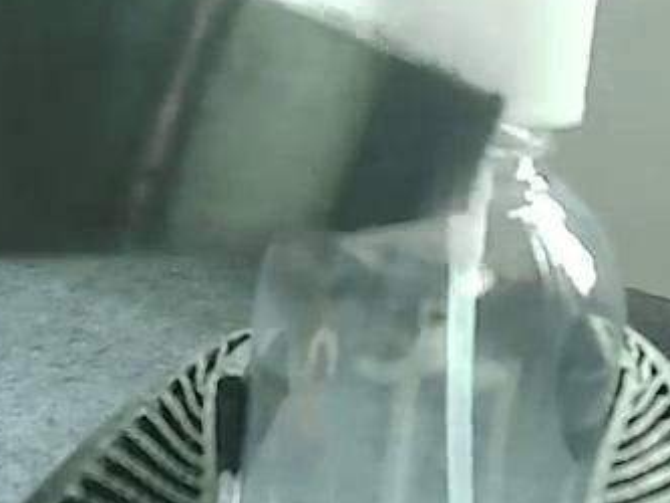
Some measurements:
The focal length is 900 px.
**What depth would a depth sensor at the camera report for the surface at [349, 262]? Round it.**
about 11 cm

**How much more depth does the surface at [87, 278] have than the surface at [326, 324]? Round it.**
about 36 cm

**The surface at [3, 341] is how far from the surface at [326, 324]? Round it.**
about 34 cm

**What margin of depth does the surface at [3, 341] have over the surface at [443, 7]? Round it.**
about 32 cm

